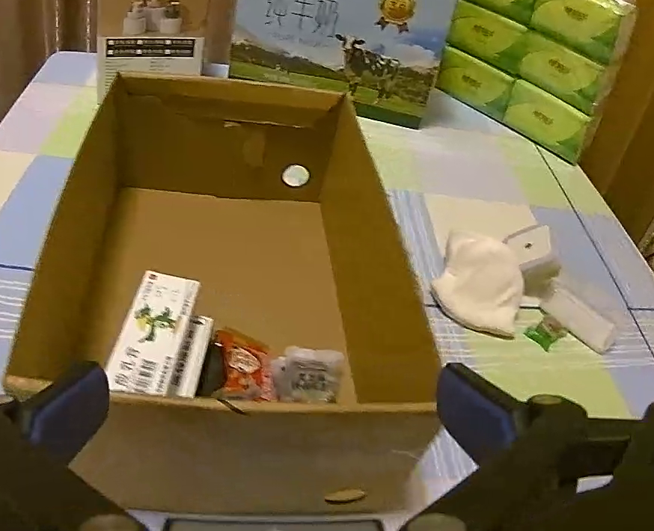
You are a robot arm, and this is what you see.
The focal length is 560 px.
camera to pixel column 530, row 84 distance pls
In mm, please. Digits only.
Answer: 759
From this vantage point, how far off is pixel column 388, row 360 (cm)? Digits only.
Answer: 35.1
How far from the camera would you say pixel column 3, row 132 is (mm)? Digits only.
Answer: 558
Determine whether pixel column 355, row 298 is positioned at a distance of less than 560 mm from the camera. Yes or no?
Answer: yes
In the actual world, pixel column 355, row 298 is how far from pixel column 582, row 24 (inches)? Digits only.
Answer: 20.8
